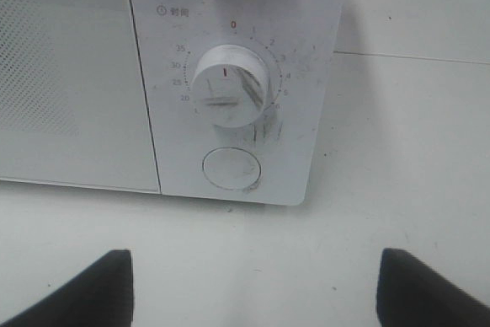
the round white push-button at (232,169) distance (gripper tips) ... 14 cm
